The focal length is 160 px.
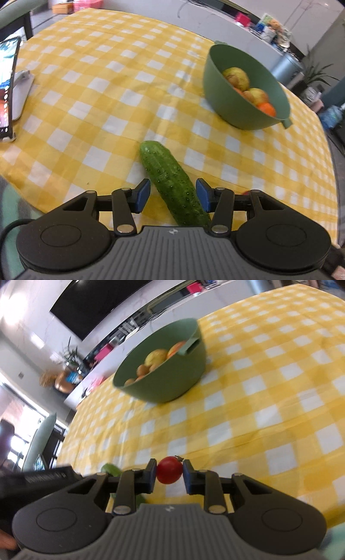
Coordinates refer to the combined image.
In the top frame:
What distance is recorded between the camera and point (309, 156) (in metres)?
0.351

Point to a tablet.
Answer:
(7,86)

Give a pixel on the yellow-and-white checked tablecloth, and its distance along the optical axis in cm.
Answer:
[97, 90], 23.0 cm

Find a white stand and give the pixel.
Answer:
(23, 92)

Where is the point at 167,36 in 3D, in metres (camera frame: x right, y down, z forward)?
(-0.015, -0.303, 0.379)

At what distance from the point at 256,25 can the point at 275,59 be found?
449 mm

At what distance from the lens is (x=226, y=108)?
0.245 metres

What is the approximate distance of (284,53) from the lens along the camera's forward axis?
1159mm

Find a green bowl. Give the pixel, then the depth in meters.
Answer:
[228, 108], 0.238 meters

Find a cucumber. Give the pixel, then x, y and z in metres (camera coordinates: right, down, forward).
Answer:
(173, 183), at (0.000, 0.042, 0.166)

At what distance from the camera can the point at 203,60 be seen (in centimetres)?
36.6

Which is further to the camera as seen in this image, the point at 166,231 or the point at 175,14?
the point at 175,14

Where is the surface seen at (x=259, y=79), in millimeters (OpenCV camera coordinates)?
(205, -153, 318)

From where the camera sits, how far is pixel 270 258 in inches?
1.48

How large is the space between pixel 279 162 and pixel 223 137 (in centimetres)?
15.2

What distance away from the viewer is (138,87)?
0.257 meters

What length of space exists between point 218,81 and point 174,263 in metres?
0.233

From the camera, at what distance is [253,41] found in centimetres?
126.0

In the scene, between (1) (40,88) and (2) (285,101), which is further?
(2) (285,101)

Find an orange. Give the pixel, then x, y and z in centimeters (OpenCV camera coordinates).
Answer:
(267, 109), at (16.6, -6.1, 24.2)

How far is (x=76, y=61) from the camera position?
247 mm

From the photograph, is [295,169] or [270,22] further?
[270,22]

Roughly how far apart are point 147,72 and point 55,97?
0.177 m
